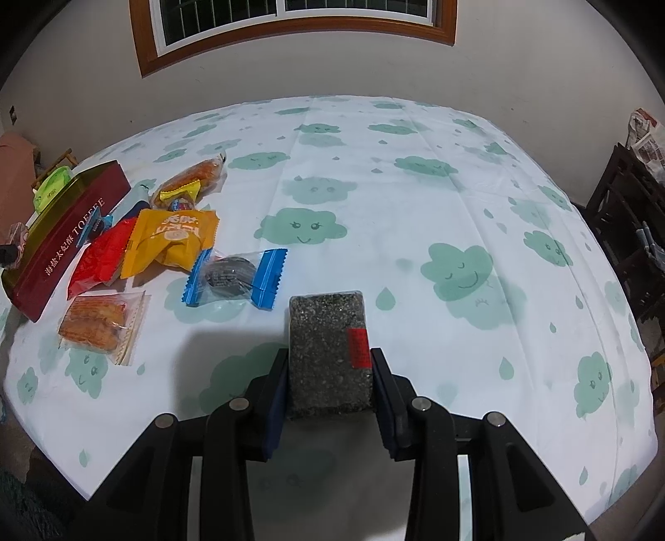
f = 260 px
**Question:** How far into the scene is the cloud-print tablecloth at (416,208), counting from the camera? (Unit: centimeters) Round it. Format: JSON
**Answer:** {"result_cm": 20}

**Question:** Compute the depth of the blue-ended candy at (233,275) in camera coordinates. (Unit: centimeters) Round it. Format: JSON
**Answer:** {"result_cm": 14}

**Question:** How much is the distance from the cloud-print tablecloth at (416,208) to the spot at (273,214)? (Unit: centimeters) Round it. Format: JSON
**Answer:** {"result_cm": 12}

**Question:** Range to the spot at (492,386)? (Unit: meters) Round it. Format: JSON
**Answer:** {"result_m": 0.11}

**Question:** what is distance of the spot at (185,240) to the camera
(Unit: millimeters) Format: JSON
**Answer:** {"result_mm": 151}

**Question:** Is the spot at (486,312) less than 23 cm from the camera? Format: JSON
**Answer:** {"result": true}

